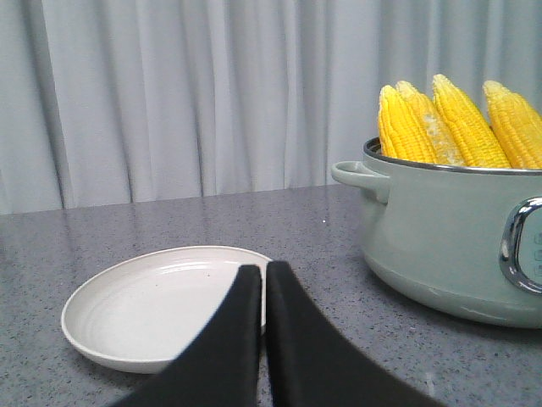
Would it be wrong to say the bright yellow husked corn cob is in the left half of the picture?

Yes.

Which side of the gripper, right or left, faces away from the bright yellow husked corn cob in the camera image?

Left.

